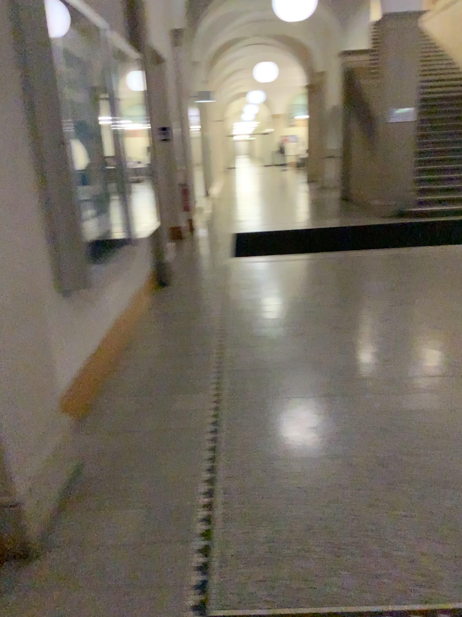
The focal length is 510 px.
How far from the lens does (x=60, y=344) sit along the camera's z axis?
115 inches

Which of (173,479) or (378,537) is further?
(173,479)

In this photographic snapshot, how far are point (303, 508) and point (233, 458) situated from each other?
1.53 feet

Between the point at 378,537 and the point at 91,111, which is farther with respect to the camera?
the point at 91,111

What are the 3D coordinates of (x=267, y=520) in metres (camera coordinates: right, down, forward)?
(0.14, 0.84, 1.98)

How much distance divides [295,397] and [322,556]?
3.92ft

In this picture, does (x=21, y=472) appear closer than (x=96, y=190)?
Yes

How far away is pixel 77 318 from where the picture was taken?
130 inches

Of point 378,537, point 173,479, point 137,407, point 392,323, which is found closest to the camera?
point 378,537

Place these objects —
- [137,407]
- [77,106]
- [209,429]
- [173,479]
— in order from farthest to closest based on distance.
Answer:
[77,106] → [137,407] → [209,429] → [173,479]

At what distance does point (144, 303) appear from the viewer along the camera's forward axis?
15.9 feet

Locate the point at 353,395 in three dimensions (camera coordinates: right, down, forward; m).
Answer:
(0.71, 0.53, 2.92)

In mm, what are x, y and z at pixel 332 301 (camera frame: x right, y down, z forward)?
(923, -4, 4621)

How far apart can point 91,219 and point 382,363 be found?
7.08 feet

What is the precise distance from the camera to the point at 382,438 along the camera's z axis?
2.48 m

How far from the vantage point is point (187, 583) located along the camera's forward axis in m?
1.72

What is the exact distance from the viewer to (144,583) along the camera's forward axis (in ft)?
5.63

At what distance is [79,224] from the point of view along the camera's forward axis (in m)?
3.06

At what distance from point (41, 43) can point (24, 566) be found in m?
2.39

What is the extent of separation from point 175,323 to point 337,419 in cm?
195

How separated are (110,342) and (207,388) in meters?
1.10

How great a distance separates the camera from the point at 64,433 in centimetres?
263

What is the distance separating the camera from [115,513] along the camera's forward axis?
2.06 meters
